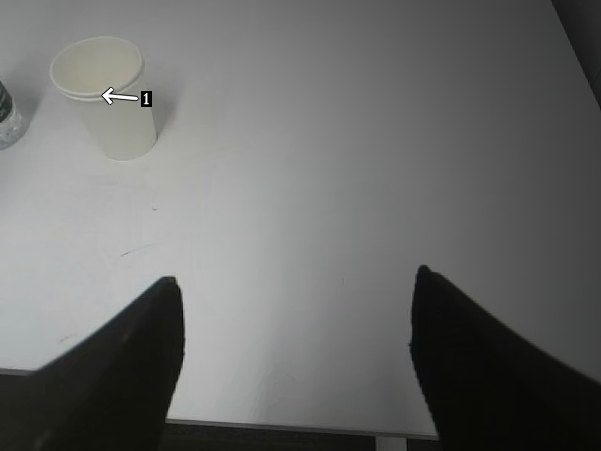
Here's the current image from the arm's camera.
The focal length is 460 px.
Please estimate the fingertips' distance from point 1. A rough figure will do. About 29 centimetres
